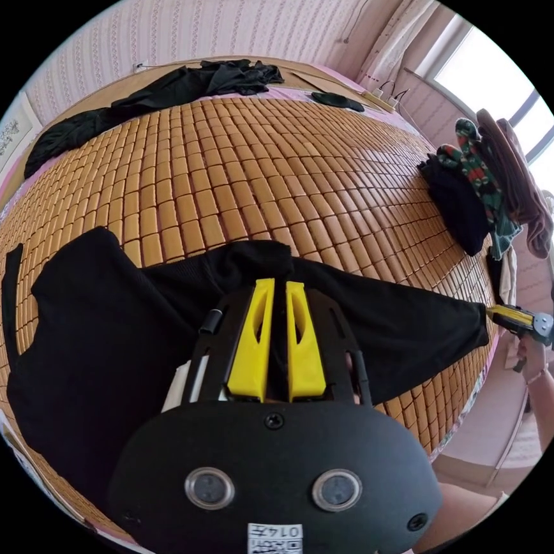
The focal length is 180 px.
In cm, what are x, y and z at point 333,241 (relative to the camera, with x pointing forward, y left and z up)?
(24.7, -8.1, 5.1)

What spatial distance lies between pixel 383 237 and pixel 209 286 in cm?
28.1

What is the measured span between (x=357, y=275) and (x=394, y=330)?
98mm

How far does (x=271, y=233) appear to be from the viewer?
23.0 centimetres

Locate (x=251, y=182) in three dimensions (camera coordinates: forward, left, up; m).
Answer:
(0.250, 0.040, 0.143)

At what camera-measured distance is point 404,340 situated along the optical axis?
215 millimetres

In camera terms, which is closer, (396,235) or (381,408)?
(381,408)

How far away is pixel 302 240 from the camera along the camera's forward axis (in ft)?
0.776

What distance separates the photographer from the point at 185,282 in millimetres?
182

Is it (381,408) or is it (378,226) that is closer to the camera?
(381,408)

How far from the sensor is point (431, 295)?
255 mm

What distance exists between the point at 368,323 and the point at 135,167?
0.446 m

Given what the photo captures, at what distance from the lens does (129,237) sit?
0.624 feet

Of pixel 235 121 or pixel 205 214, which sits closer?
pixel 205 214

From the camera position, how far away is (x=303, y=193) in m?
0.264

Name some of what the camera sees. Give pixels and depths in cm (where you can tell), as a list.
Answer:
- bamboo mat [240,178]: 24.9 cm
- black long-sleeve shirt [113,325]

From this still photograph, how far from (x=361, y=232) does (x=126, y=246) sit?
0.345 m

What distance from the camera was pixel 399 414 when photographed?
18.4 centimetres
